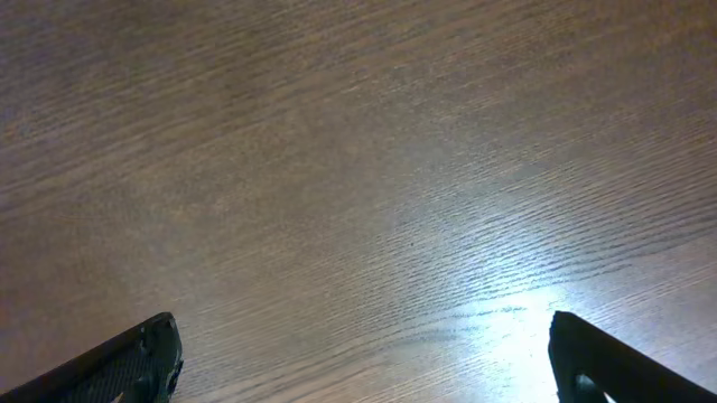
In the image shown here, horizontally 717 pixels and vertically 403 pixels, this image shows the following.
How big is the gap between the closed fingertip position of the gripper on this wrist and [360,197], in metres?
0.120

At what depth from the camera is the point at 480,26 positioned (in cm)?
19.5

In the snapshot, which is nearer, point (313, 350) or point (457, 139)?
point (457, 139)

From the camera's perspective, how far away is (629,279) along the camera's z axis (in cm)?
24.2

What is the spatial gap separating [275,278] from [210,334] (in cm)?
5.3

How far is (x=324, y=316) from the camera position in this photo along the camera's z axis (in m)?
0.224

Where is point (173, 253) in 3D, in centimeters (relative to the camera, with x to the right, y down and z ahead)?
(-10.3, 3.0, 20.5)

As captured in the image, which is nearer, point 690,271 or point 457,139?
point 457,139

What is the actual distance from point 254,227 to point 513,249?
0.520ft

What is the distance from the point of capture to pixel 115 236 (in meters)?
0.199

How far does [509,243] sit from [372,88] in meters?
0.127

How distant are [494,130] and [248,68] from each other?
0.460 feet

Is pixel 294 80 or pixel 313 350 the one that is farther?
pixel 313 350

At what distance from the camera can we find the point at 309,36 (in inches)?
7.37

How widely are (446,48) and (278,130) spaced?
0.331 ft

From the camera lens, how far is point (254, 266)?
8.33 inches

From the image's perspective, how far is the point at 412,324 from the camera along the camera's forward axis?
0.232 m

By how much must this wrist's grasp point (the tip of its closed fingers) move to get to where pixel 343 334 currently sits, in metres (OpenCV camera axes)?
(-0.007, 0.049, 0.133)

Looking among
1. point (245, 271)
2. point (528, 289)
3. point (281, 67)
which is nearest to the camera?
point (281, 67)

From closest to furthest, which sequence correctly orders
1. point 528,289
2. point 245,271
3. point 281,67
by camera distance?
1. point 281,67
2. point 245,271
3. point 528,289

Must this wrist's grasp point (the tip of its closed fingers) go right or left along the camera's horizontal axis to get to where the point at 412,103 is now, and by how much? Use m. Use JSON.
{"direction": "right", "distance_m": 0.032}

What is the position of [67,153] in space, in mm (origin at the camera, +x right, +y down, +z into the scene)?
(-149, -24, 187)

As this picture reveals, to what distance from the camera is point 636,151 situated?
22.2cm

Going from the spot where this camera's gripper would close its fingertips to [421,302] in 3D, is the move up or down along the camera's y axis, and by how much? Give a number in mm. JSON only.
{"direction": "down", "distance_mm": 30}

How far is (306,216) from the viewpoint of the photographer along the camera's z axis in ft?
0.683

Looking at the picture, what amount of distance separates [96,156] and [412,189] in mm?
171

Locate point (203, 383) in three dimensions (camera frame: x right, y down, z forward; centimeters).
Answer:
(-9.5, 11.4, 22.5)
